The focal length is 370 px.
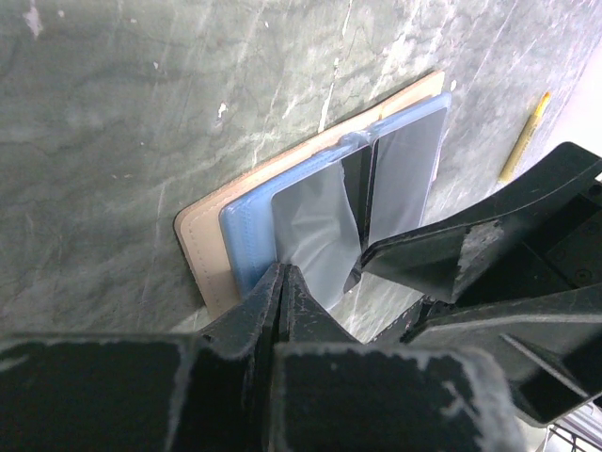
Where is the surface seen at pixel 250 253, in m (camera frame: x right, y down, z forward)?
(-0.018, 0.009, 0.134)

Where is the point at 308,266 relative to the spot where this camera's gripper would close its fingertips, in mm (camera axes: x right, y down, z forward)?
(2, -2, 15)

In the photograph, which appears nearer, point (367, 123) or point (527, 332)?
point (527, 332)

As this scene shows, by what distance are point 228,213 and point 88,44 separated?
58mm

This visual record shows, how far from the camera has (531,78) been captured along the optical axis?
1.114ft

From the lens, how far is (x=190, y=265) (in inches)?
4.76

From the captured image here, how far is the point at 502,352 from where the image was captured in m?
0.142

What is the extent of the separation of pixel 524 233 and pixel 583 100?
575mm

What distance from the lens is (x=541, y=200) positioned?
0.172 m

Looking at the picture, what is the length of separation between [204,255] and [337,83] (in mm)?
80

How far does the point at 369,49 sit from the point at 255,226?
0.269 ft

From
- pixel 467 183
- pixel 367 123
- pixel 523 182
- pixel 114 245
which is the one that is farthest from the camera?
pixel 467 183

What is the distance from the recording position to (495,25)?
0.221m

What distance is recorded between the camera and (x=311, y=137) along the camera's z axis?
14.1cm

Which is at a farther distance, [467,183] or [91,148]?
[467,183]

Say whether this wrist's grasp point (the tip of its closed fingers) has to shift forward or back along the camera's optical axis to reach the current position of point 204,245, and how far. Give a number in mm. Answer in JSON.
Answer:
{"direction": "back", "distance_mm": 29}

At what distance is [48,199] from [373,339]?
310 mm

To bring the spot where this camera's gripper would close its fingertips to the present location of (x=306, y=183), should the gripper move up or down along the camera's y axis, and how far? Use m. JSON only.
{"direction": "up", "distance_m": 0.036}

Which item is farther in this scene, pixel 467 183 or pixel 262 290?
pixel 467 183

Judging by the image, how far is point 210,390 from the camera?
0.140ft

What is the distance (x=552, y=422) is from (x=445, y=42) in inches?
7.12

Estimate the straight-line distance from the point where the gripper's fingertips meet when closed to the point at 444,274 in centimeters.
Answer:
8.1

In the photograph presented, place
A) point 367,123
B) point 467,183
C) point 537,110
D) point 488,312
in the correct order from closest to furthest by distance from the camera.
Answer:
point 488,312, point 367,123, point 467,183, point 537,110

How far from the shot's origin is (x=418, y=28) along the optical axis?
0.161 m

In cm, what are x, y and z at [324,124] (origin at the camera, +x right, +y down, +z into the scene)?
(0.9, -4.0, 14.3)

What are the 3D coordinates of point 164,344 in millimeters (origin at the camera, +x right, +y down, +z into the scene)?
(-13, 11, 34)

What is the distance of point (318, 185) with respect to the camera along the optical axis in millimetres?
144
